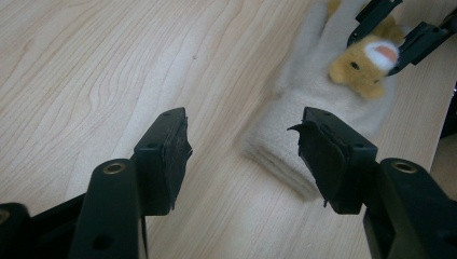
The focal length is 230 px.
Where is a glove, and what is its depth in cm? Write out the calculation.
Pixel: (305, 89)
Opposite edges: (282, 71), (381, 123)
Apparent span = √((381 - 282)² + (123 - 71)²) = 112 px
True span ≈ 8.8 cm
Depth = focal length × true span / apparent span = 230 × 8.8 / 112 = 18.1 cm
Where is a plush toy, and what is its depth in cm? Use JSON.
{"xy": [360, 67], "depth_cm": 15.2}
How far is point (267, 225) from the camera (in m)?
0.18
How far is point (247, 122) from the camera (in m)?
0.20
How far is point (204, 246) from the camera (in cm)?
16.9
